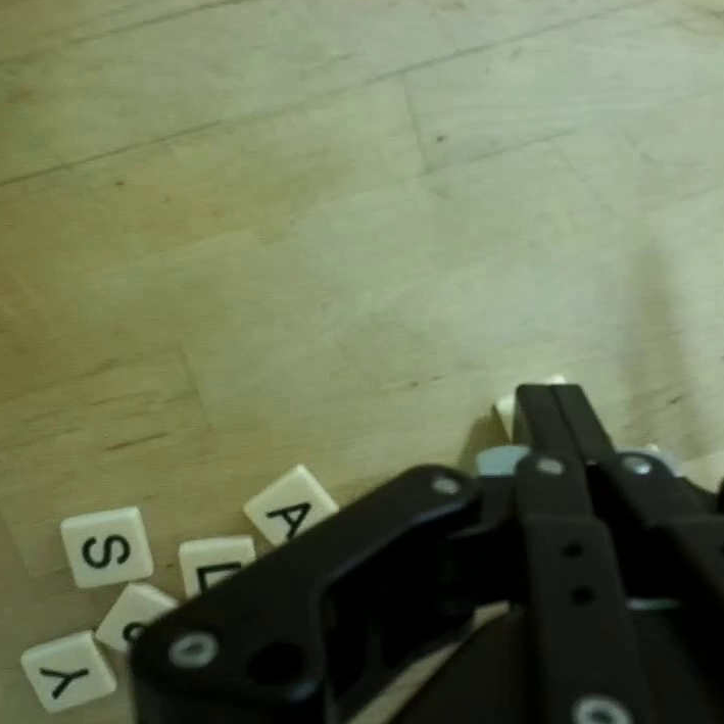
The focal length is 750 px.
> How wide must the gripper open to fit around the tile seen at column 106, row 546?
roughly 2.0 cm
